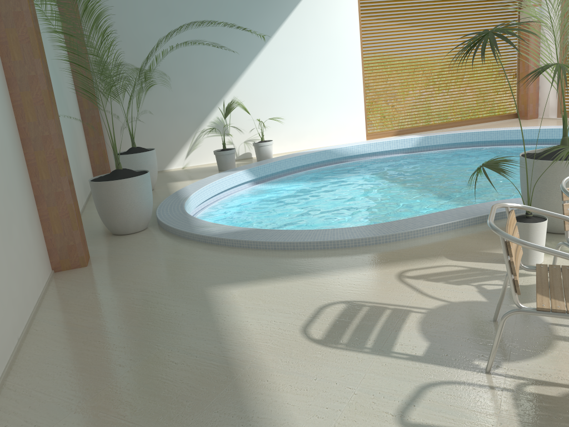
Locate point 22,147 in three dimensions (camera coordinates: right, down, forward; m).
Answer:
(-2.25, -0.57, 4.23)

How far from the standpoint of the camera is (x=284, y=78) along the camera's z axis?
10075mm

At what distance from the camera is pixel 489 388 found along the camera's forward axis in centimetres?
228

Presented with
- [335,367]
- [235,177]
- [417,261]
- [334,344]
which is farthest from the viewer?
[235,177]

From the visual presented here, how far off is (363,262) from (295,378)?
1.62 m

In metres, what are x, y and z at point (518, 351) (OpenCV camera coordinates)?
(1.21, 0.71, 2.55)

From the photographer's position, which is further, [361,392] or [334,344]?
[334,344]

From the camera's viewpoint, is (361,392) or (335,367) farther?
(335,367)

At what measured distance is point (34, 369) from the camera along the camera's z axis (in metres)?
2.89

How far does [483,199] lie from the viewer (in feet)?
20.7

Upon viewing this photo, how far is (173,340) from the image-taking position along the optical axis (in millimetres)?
3050

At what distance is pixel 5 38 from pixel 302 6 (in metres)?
6.95

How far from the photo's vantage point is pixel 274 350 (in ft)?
9.22

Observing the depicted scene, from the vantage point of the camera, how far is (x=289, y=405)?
7.63 ft

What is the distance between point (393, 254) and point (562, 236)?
4.63 feet

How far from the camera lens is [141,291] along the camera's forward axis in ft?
12.7

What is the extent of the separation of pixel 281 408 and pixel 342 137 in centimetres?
888

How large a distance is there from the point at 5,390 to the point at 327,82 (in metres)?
8.84

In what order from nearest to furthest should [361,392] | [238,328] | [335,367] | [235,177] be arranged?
[361,392] < [335,367] < [238,328] < [235,177]

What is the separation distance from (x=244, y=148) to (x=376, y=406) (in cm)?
830

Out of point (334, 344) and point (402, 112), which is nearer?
point (334, 344)

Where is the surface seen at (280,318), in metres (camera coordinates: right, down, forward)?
(-0.03, 0.68, 3.18)

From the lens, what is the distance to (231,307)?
3.42 m
